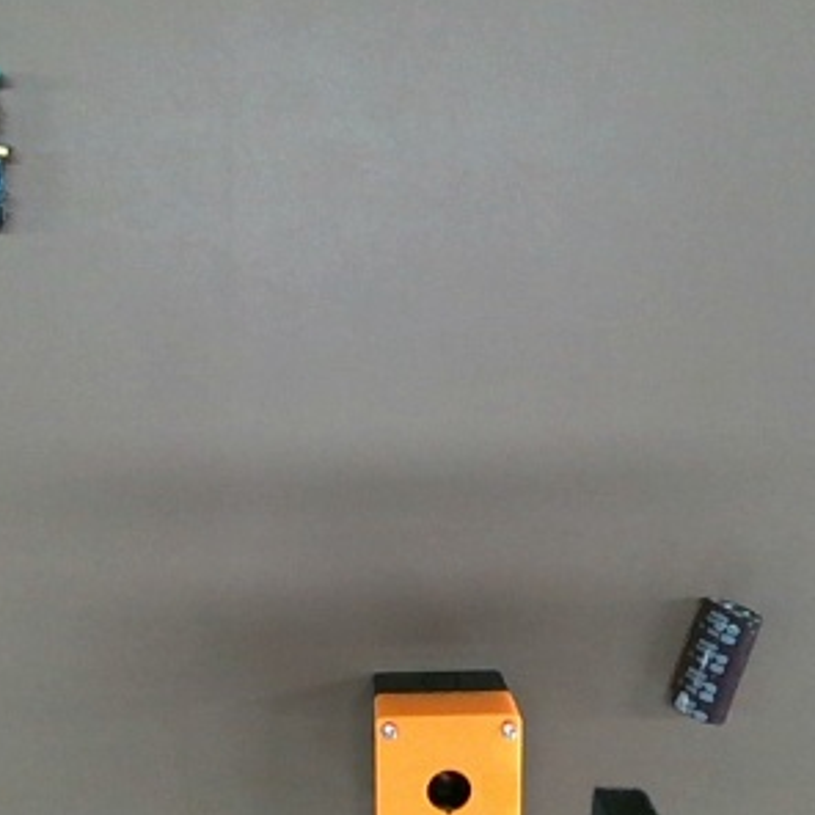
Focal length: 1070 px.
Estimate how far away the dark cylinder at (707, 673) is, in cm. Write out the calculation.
Actual span ≈ 6.3 cm
Opposite edges: (692, 716), (733, 604)
Apparent span = √((733 − 692)² + (716 − 604)²) = 119 px
Distance from the camera = focal length × actual span ÷ apparent span = 1070 × 6.3 ÷ 119 = 56.6 cm
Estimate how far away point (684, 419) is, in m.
0.566
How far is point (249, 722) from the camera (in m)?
0.585
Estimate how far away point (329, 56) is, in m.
0.537
